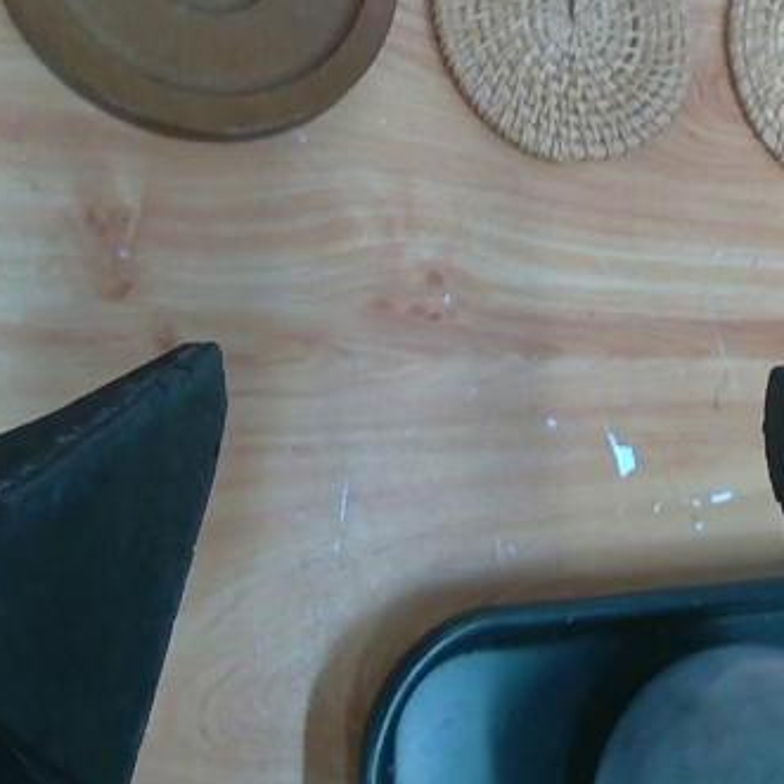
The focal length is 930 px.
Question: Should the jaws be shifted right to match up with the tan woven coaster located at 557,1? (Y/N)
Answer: Y.

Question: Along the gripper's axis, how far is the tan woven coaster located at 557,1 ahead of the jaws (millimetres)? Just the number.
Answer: 183

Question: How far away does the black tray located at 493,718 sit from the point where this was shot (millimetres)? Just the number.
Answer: 263

